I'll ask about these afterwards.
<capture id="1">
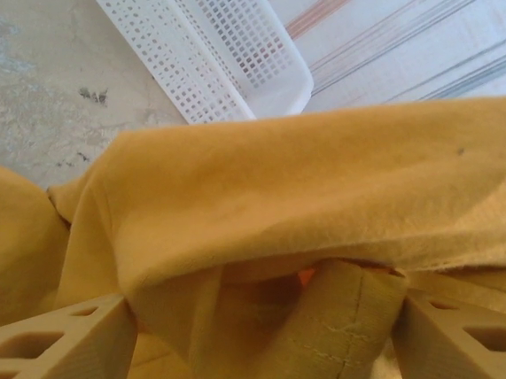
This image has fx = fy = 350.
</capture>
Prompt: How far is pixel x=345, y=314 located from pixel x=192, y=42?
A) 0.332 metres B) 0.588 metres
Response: A

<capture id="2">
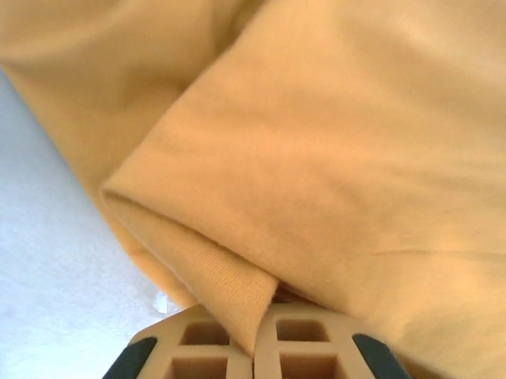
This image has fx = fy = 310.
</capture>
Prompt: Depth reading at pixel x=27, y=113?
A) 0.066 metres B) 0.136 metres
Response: B

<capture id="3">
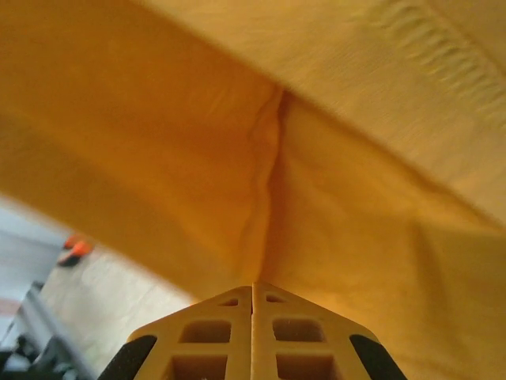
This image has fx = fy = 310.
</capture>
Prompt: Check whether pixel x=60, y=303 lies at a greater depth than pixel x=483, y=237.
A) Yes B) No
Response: A

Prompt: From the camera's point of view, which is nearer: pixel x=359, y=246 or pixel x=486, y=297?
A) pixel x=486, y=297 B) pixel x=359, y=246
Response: A

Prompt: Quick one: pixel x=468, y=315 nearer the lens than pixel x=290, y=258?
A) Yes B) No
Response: A

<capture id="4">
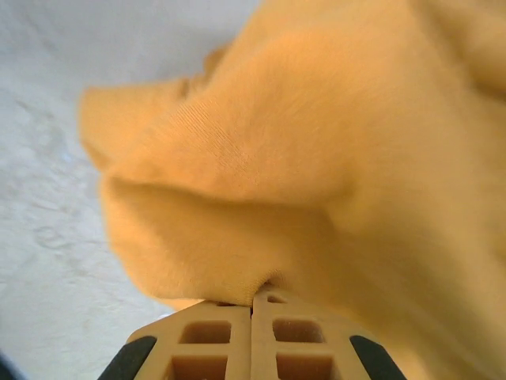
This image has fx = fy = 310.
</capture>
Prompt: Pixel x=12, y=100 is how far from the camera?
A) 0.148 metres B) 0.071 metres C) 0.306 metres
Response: C

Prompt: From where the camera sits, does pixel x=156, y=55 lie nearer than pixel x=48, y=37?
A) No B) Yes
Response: B

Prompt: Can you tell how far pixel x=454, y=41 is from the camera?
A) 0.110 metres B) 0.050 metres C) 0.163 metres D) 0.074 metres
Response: C

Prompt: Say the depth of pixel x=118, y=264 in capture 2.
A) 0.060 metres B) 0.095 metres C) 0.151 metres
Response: C

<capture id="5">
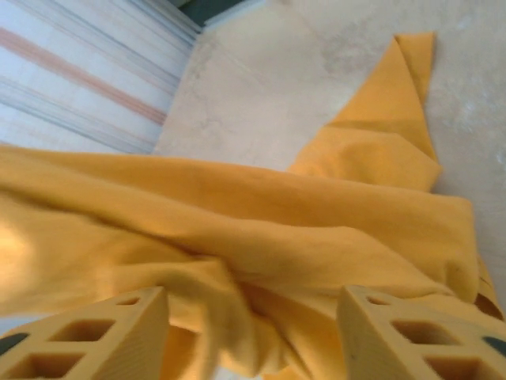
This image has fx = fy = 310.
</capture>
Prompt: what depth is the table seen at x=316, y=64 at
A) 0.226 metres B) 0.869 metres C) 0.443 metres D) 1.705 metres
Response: C

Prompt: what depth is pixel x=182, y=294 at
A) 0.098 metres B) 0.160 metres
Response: A

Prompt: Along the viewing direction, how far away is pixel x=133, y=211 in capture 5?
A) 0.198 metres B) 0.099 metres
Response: B

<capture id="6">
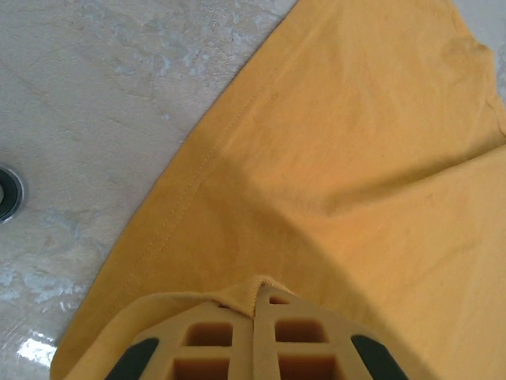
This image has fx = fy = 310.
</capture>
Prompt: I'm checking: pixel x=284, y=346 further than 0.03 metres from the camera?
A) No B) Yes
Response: B

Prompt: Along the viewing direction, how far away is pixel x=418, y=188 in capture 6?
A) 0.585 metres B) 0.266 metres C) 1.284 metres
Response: B

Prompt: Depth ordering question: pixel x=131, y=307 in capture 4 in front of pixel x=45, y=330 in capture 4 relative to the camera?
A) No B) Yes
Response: B

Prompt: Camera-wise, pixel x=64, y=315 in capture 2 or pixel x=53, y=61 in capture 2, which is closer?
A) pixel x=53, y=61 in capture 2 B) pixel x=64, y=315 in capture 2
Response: A

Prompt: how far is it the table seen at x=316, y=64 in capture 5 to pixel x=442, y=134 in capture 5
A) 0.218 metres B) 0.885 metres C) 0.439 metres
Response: A

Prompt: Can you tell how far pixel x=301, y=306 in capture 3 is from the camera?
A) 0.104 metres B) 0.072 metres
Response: B

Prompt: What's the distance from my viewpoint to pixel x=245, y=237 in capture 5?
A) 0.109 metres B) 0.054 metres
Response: A

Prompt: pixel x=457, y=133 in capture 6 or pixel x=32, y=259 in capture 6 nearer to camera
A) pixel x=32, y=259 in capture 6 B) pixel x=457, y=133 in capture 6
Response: A

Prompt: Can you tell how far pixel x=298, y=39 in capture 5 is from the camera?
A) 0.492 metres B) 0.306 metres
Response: A

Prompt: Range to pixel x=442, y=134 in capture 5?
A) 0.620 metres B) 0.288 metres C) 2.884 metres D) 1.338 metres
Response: B

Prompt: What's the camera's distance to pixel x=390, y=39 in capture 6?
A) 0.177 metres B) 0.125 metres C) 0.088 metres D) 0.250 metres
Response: D

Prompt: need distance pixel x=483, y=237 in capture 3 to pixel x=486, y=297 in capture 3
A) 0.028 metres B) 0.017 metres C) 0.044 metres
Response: A

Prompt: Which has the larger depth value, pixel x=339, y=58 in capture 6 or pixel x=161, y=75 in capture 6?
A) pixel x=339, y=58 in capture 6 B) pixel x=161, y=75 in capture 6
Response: A

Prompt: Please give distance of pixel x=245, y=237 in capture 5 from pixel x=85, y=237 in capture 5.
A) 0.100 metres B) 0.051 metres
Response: B

